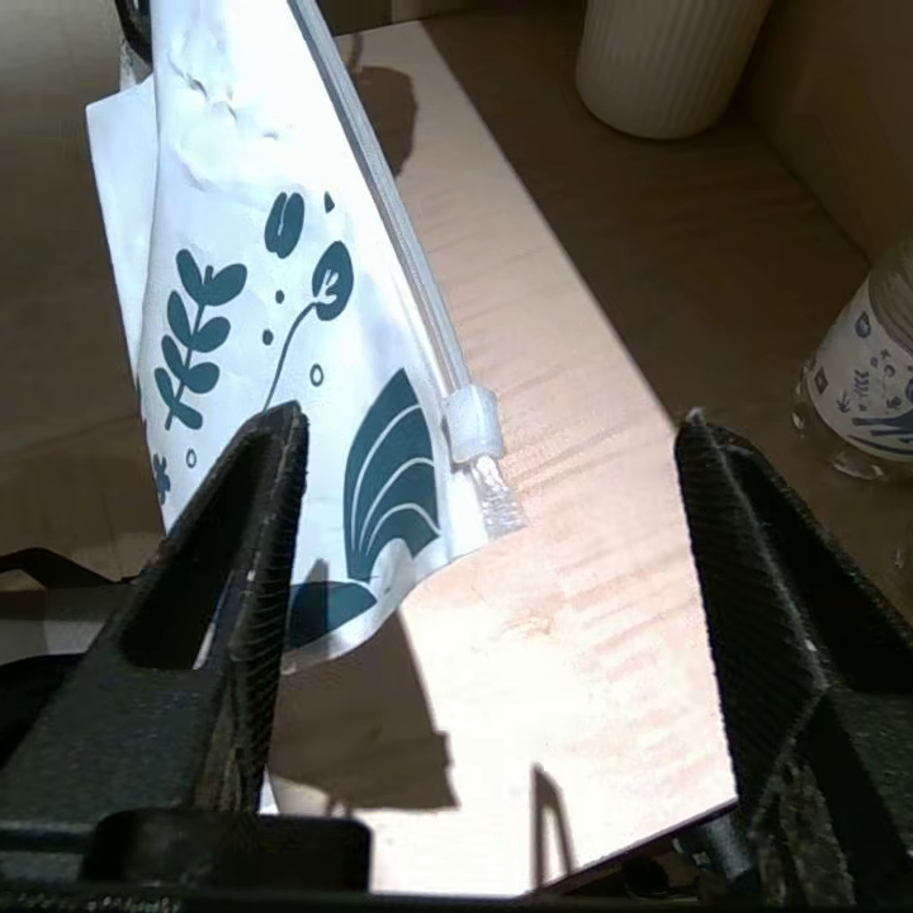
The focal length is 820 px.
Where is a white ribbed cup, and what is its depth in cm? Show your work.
Position in the image: (663, 64)
Opposite edges: (576, 70), (743, 70)
Size in the image = 743 - 576 = 167 px
Actual size ≈ 9.2 cm
Distance from the camera = focal length · actual size / size in the image = 820 · 9.2 / 167 = 45.2 cm
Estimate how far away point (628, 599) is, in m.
0.332
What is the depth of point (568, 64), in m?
0.506
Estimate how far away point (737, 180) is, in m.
0.455
